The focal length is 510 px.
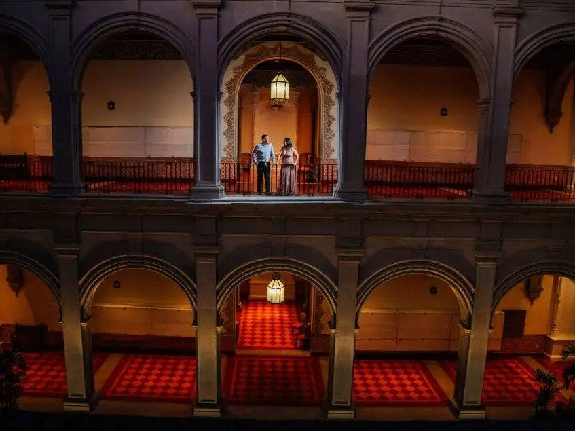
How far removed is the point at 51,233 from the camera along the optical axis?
35.5 ft

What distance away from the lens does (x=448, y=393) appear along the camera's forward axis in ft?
41.8

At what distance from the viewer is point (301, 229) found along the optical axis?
1074 cm

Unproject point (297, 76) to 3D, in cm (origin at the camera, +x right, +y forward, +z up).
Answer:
(30, 1522, 419)

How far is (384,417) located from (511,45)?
27.8ft

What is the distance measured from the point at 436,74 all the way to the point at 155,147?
803cm

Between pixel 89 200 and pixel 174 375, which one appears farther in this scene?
pixel 174 375

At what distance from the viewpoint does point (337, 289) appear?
431 inches

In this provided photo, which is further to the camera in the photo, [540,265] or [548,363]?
[548,363]

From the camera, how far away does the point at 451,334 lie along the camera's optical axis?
14.6 meters

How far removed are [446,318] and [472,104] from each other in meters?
6.08

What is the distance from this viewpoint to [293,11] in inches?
404

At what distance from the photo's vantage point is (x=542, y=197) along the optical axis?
11.8 meters

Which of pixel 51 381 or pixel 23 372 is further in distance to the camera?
pixel 51 381

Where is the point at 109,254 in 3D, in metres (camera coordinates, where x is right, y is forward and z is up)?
(-3.85, 10.85, -0.84)

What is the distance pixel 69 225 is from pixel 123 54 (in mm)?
5526

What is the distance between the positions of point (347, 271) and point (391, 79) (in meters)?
6.16

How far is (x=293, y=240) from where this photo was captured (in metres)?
10.8

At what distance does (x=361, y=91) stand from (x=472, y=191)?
326 centimetres

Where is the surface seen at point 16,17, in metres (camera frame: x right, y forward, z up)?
(-5.54, 10.20, 4.04)

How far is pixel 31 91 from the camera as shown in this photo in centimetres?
1379
